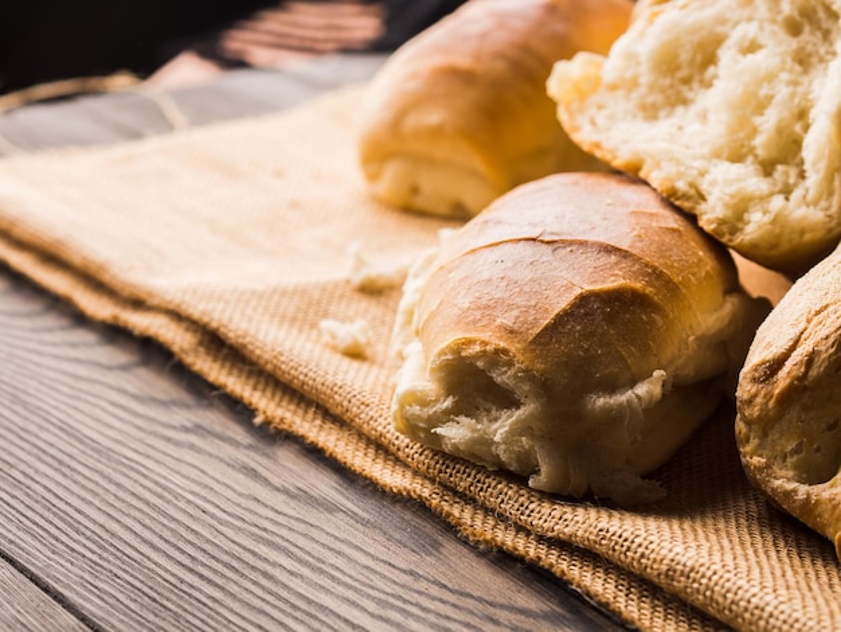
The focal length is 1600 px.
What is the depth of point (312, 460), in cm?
48.2
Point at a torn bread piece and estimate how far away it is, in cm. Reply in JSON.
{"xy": [570, 335], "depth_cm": 43.6}
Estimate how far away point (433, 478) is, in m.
0.458
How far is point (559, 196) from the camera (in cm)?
48.5
